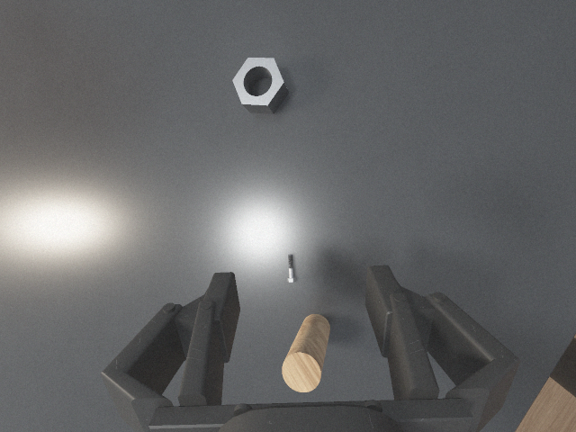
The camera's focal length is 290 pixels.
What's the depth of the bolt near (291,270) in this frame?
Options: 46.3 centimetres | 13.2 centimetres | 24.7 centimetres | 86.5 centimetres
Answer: 24.7 centimetres
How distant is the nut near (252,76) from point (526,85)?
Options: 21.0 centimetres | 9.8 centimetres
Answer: 21.0 centimetres
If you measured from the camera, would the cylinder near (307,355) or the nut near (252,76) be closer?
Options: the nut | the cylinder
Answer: the cylinder
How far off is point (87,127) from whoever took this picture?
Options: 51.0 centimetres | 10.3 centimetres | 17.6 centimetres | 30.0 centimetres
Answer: 30.0 centimetres
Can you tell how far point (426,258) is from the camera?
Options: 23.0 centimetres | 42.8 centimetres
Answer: 23.0 centimetres
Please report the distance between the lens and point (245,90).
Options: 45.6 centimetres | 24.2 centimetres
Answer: 24.2 centimetres
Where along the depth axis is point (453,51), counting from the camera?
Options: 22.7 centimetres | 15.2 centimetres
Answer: 22.7 centimetres
